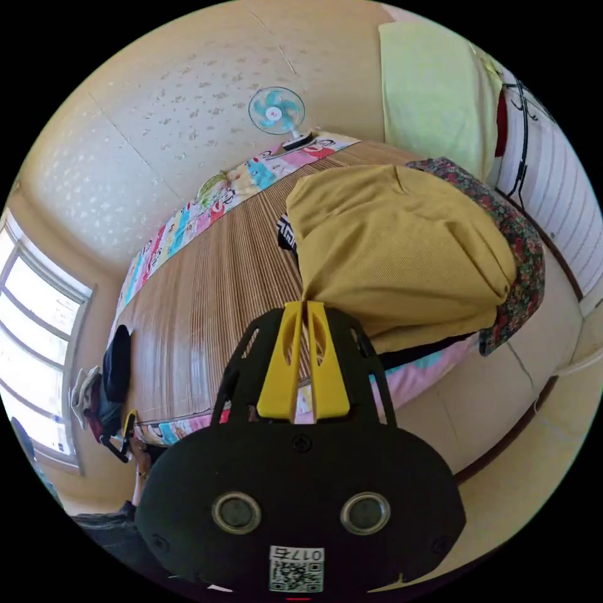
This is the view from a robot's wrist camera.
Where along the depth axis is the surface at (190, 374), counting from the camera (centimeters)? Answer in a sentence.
From where the picture was taken, the surface at (190, 374) is about 38.6 cm away.
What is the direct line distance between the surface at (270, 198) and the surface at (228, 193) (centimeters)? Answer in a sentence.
The surface at (228, 193) lies at a distance from the surface at (270, 198) of about 44.0 cm.
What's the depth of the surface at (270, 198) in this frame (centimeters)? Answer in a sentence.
From where the picture was taken, the surface at (270, 198) is about 61.6 cm away.
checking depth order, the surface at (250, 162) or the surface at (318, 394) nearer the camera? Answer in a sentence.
Depth-wise, of the surface at (250, 162) and the surface at (318, 394), the nearer is the surface at (318, 394).
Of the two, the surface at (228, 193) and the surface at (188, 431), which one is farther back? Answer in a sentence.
Ranking the surface at (228, 193) and the surface at (188, 431) by depth, the farther comes out as the surface at (228, 193).
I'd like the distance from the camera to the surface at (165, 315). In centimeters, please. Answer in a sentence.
From the lens, the surface at (165, 315) is about 55.6 cm away.
